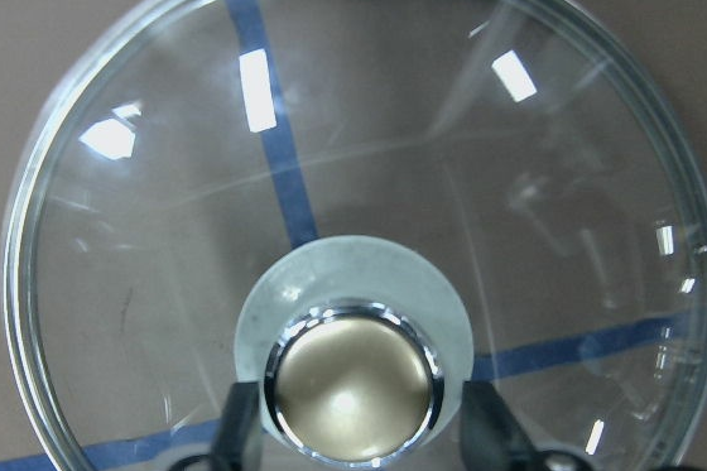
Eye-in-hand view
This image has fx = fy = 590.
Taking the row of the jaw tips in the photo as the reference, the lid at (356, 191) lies above it.
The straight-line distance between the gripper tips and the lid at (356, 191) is 7.6 centimeters.
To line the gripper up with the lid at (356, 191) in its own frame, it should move 0.1 centimeters left and 5.6 centimeters up.
